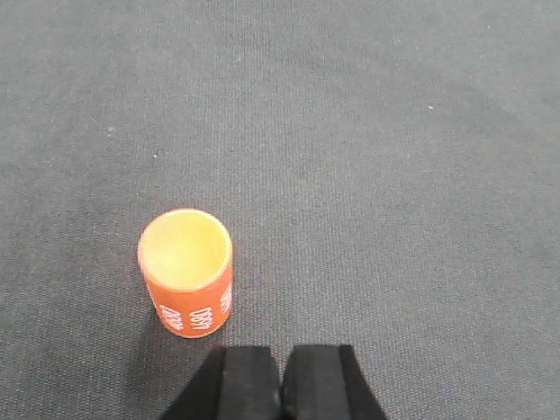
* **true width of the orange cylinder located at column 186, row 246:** 4 centimetres
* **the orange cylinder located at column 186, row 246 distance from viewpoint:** 27 centimetres
